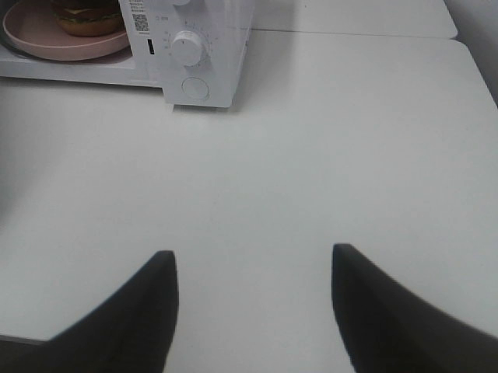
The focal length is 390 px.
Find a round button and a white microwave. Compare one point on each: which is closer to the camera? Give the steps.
Round button: at (196, 88), depth ~ 51.2 cm
White microwave: at (185, 50), depth ~ 45.2 cm
Compare the depths: 45.2 < 51.2
Answer: white microwave
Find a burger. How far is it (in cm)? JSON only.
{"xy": [82, 17], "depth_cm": 54.4}
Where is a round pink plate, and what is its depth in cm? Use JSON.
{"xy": [29, 25], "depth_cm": 59.3}
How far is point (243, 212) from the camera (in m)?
0.432
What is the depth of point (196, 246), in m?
0.402
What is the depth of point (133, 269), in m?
0.385
